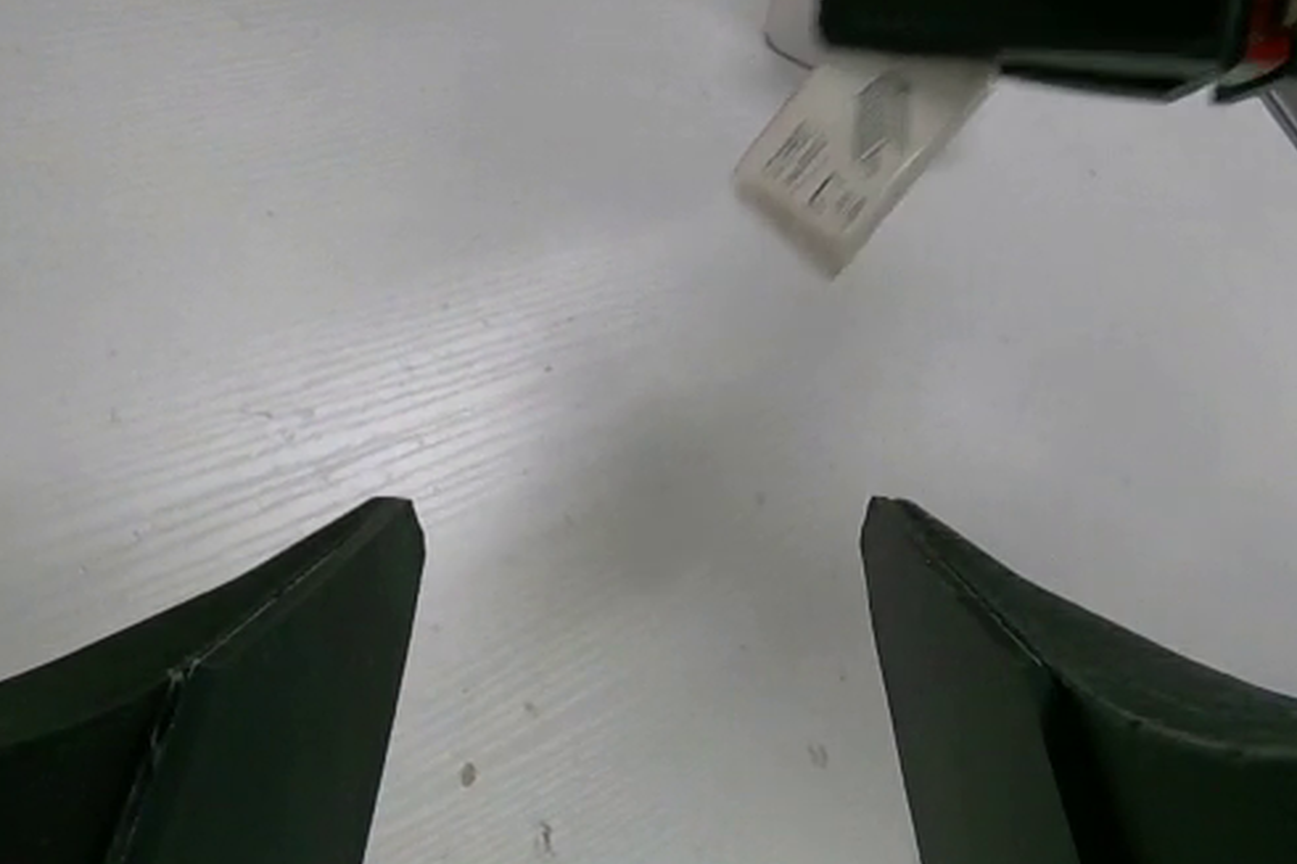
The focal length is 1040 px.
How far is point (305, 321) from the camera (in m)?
0.309
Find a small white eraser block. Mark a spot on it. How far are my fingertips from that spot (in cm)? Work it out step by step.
Where the fingertips would meet: at (637, 518), depth ~ 14.9 cm
Small white eraser block: at (867, 120), depth ~ 21.9 cm
Forward = object depth - fingertip depth = 21.9 - 14.9 = 7.0 cm
Right of the fingertips ~ 4.6 cm
Down from the fingertips ~ -7.7 cm
Straight-line distance = sqrt(forward**2 + right**2 + down**2) = sqrt(7.0**2 + 4.6**2 + (-7.7)**2) = 11.4 cm
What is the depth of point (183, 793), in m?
0.079
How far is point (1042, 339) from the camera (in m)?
0.437
